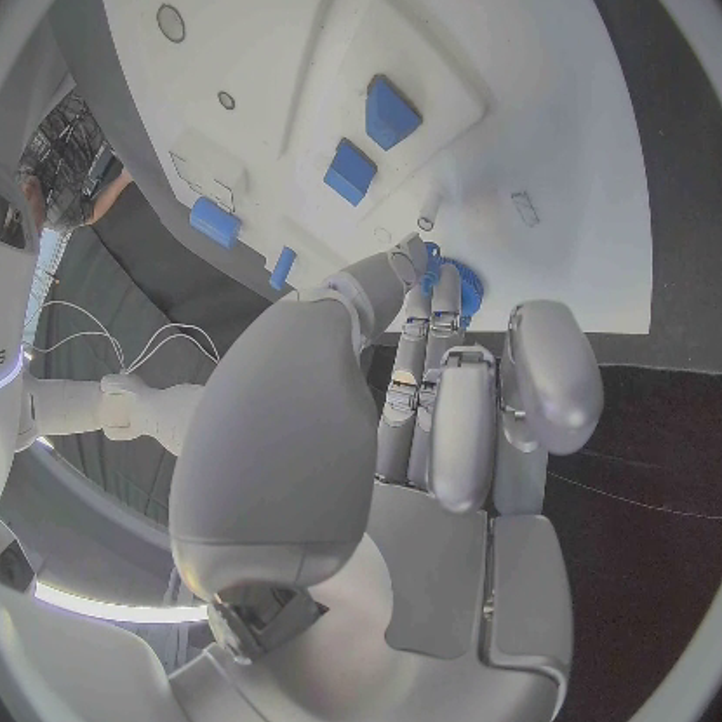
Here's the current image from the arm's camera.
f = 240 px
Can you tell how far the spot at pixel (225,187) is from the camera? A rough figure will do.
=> Around 15cm.
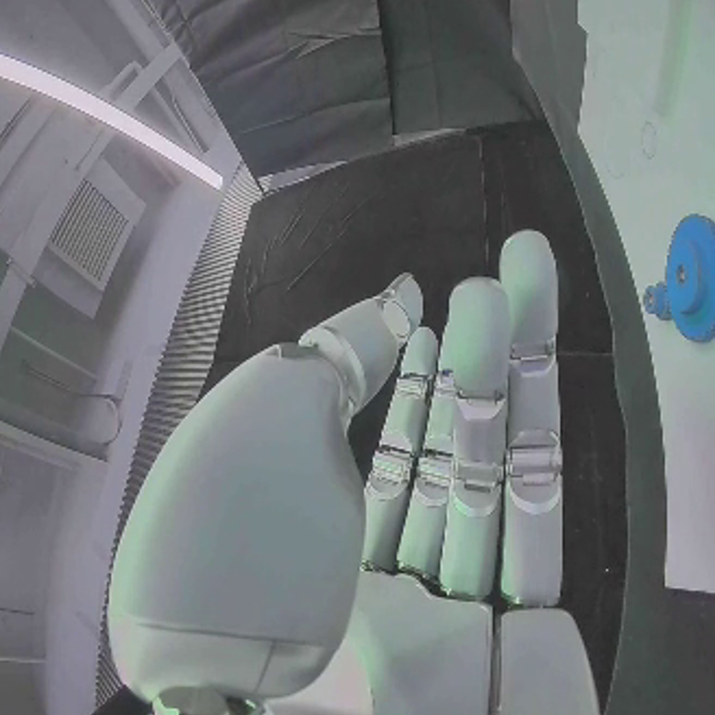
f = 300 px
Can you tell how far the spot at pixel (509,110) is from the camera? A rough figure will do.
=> Around 93cm.
